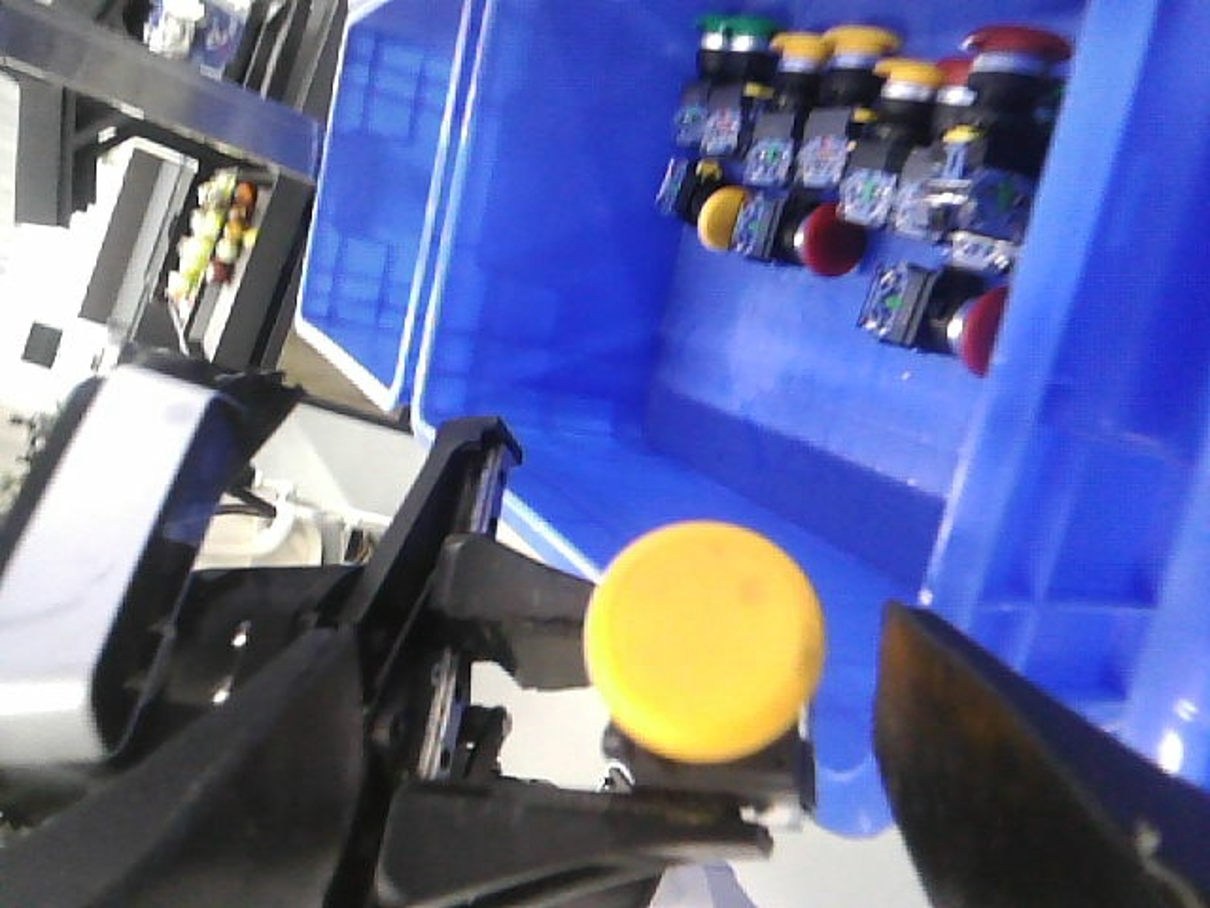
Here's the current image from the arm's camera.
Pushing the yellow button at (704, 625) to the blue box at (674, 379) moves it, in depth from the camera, farther
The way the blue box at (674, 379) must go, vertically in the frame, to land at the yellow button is down.
